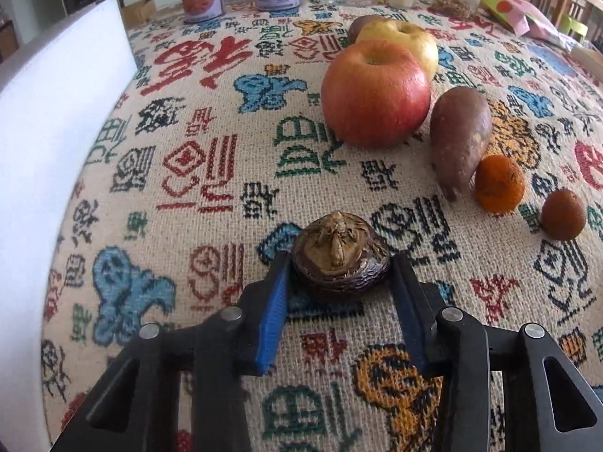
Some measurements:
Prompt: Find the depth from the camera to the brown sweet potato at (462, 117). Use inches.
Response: approx. 5.8 inches

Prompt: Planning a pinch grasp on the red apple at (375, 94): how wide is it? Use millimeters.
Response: approx. 61 millimeters

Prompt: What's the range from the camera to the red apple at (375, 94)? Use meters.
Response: approx. 0.140 meters

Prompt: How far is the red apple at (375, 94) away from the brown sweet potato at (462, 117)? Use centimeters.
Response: approx. 5.2 centimeters

